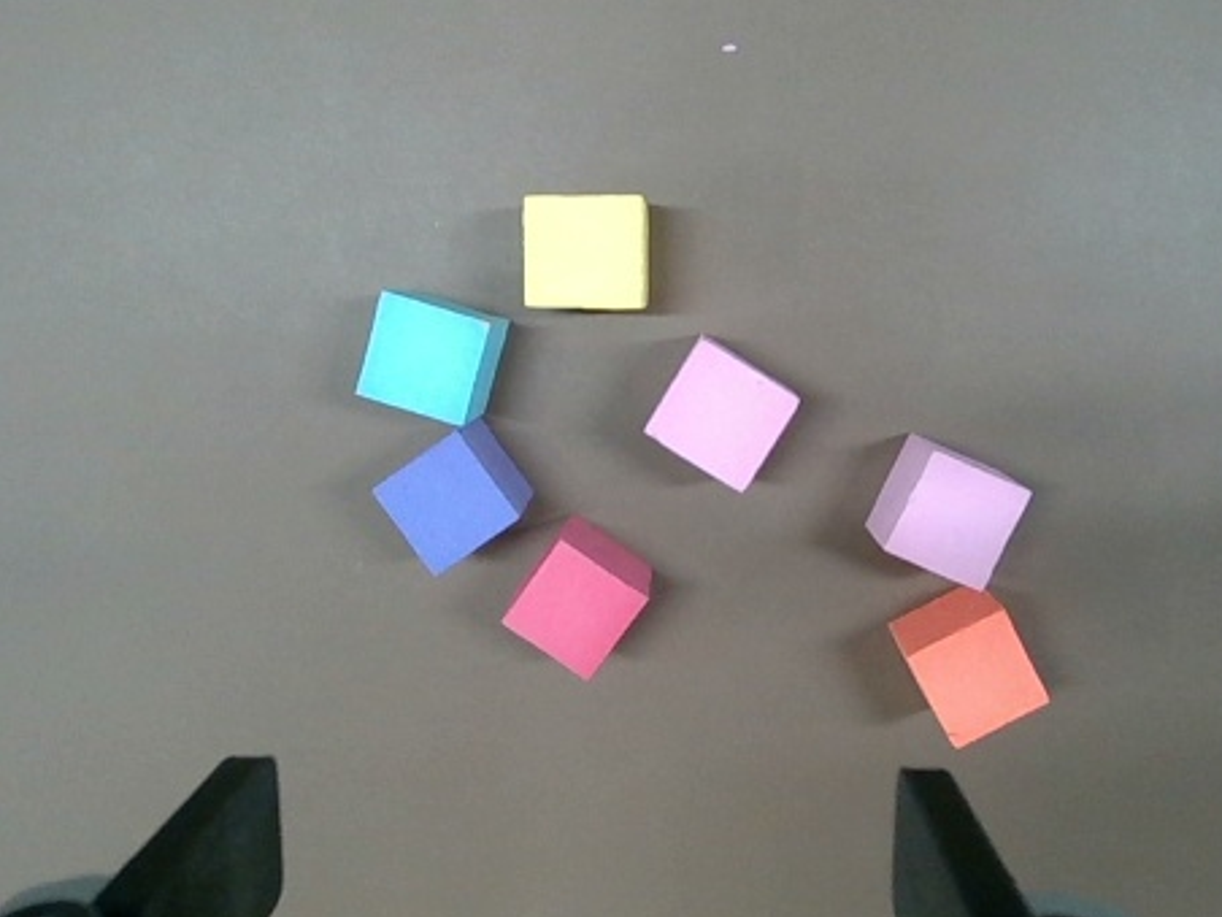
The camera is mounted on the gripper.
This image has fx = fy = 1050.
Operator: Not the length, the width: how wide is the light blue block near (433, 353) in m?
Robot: Around 0.067 m, I'd say.
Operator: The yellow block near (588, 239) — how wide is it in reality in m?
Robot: 0.064 m or so.
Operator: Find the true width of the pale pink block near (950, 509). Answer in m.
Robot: Around 0.071 m, I'd say.
